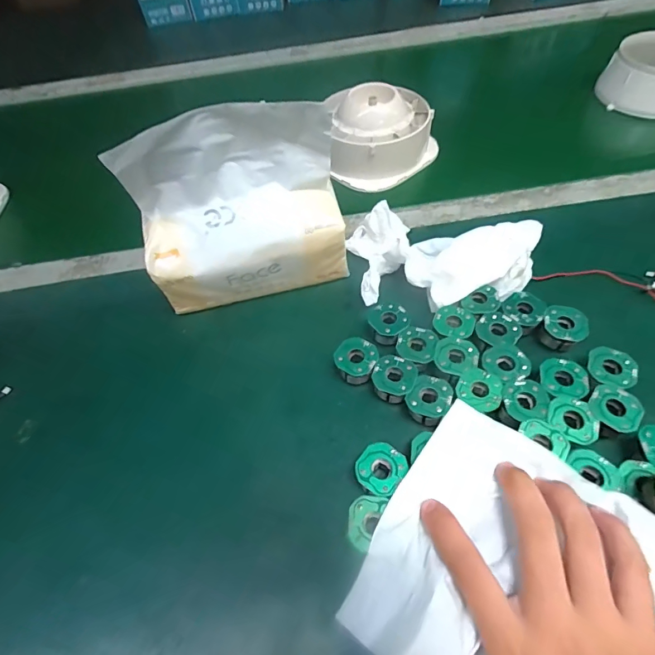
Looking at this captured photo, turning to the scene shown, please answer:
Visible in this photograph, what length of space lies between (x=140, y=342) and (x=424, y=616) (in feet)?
1.00

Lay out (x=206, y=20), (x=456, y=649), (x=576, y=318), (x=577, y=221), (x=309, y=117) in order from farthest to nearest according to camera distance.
(x=206, y=20) → (x=577, y=221) → (x=576, y=318) → (x=309, y=117) → (x=456, y=649)

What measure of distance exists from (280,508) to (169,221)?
8.94 inches

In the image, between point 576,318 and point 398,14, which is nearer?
point 576,318

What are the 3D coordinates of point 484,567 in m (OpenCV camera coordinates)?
(0.079, 0.121, 0.205)

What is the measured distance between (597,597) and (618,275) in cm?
26.5

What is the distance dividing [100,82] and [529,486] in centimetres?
79.0

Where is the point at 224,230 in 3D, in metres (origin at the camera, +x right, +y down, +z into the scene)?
(-0.079, -0.075, 0.314)

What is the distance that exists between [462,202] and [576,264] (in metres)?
0.13

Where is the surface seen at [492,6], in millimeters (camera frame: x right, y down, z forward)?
(305, -593, 754)

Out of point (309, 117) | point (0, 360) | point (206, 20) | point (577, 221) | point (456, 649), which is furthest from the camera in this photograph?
point (206, 20)

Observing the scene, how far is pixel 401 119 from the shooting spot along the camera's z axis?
1.509 feet

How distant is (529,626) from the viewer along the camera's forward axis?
19.0 cm

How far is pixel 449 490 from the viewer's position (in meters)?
0.24

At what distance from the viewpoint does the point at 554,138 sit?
65.8 centimetres

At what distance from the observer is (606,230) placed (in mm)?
390

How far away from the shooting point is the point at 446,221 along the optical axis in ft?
1.37

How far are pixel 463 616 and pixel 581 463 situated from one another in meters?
0.12

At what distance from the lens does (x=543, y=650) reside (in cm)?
18.3

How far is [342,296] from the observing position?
0.37 metres

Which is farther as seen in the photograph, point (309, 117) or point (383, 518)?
point (309, 117)

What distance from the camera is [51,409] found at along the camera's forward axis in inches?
13.13

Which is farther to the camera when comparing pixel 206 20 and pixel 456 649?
pixel 206 20
